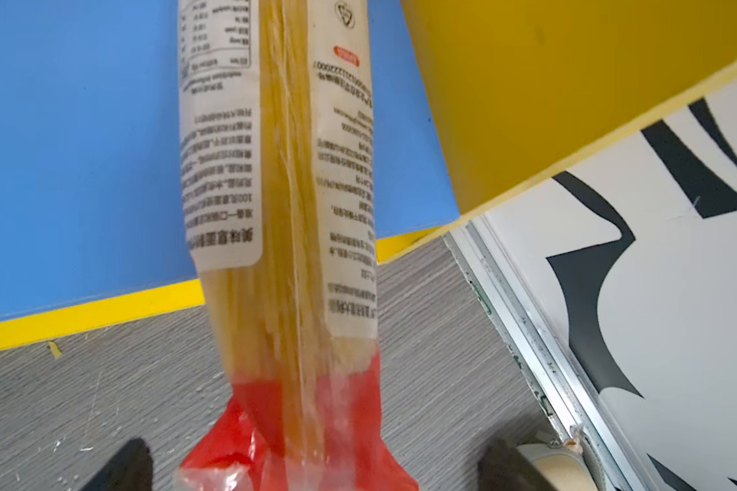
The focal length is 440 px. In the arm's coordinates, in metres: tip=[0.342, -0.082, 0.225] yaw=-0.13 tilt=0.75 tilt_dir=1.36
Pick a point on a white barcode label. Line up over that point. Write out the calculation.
White barcode label: pixel (220, 72)
Where the gripper would land: (311, 438)
Error right in the image ≈ -0.031 m
Error up in the image ≈ 0.106 m
Image right, in the arm's axes = (cos(yaw), sin(yaw)) = (cos(-0.13), sin(-0.13)) = (0.992, -0.130)
Image up, in the arm's axes = (-sin(yaw), cos(yaw)) = (0.130, 0.992)
Move = error right × image right + error up × image up = -0.031 × (0.992, -0.130) + 0.106 × (0.130, 0.992) = (-0.017, 0.109) m
New position = tip + move = (0.342, -0.082) + (-0.017, 0.109) = (0.325, 0.027) m
Distance to move = √((-0.017)² + 0.109²) = 0.110 m
Lined up already (within 0.02 m)? 0.110 ≥ 0.02, so no
